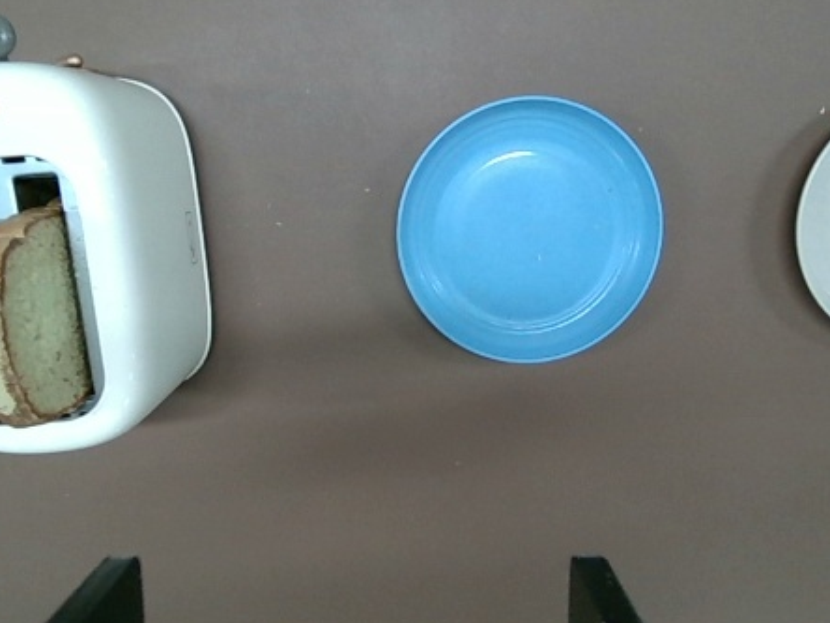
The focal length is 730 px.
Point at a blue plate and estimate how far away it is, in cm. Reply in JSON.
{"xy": [529, 210], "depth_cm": 55.3}
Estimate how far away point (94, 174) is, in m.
0.396
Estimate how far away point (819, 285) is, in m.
0.554
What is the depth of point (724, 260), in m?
0.568
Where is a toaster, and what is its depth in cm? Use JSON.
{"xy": [0, 139], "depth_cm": 38.9}
